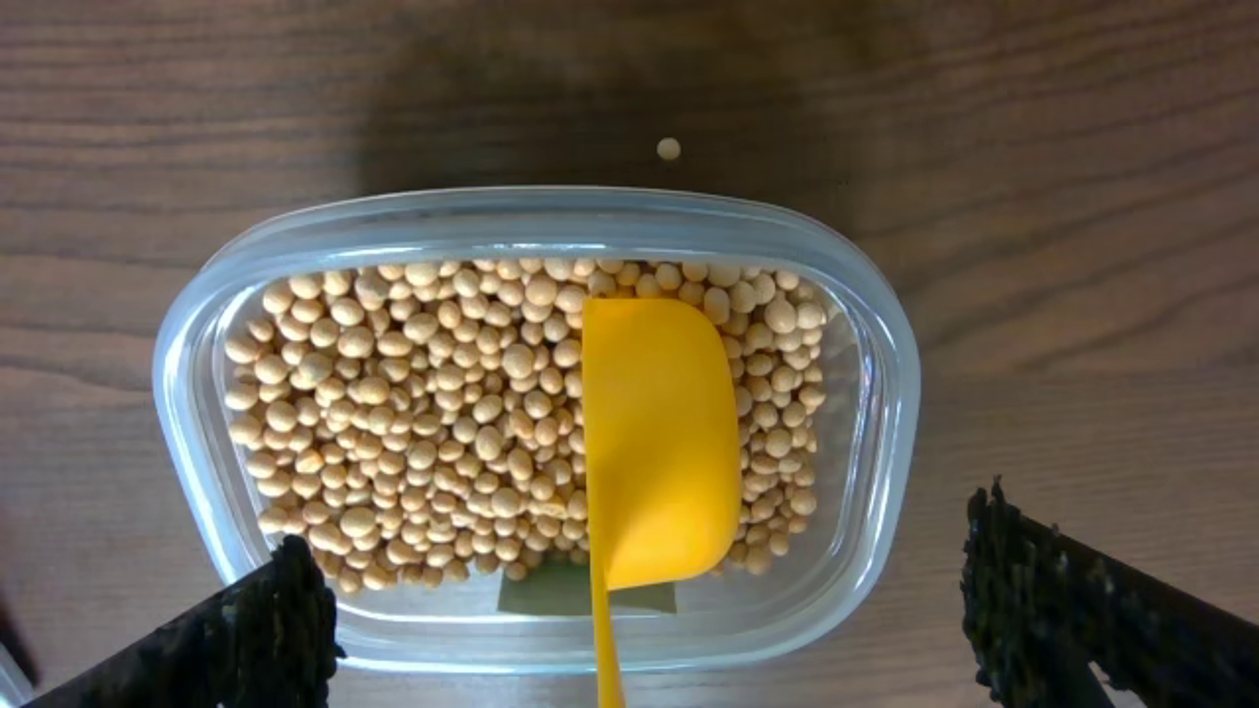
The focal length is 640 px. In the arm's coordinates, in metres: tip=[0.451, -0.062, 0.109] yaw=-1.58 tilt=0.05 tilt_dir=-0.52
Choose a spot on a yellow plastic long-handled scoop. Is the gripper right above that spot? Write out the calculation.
Yellow plastic long-handled scoop: pixel (658, 390)
Where the gripper would land: (619, 450)
Offset right in the picture ≈ 0.008 m
Offset up in the picture ≈ 0.011 m
Picture right, in the arm's axes = (cos(yaw), sin(yaw)) = (cos(-1.58), sin(-1.58)) = (-0.009, -1.000)
Picture up, in the arm's axes = (-sin(yaw), cos(yaw)) = (1.000, -0.009)
Move = offset right × picture right + offset up × picture up = 0.008 × (-0.009, -1.000) + 0.011 × (1.000, -0.009) = (0.011, -0.008) m
New position = tip + move = (0.451, -0.062) + (0.011, -0.008) = (0.462, -0.070) m
Length of the move = √(0.011² + (-0.008)²) = 0.014 m
Lined up (within 0.02 m)? 0.014 < 0.02, so yes
